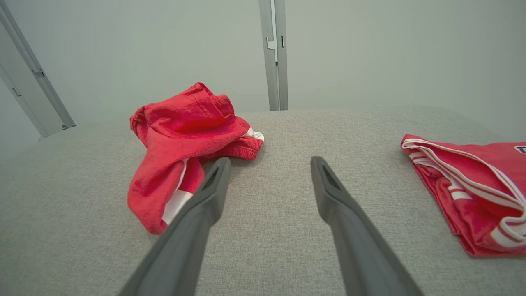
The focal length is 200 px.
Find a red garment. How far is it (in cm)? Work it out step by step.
Pixel: (189, 128)
Endpoints: (129, 187), (231, 105)
Size in the image = sqrt((231 - 129)^2 + (187 - 105)^2) = 131 px
Actual size: about 16.2 cm
Distance from the camera = focal length * actual size / size in the image = 200 * 16.2 / 131 = 24.7 cm
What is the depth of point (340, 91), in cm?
73.0
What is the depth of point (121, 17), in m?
0.681
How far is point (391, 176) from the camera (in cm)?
25.3
